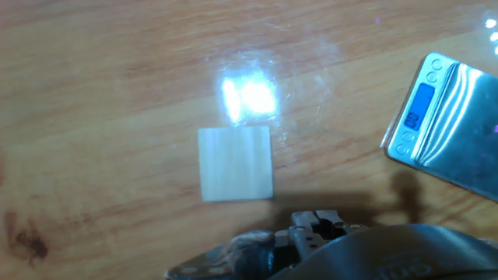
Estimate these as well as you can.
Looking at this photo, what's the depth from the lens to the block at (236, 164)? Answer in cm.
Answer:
About 28.6 cm
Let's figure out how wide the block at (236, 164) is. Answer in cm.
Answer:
About 5.8 cm
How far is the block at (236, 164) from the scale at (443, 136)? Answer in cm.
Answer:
About 19.3 cm
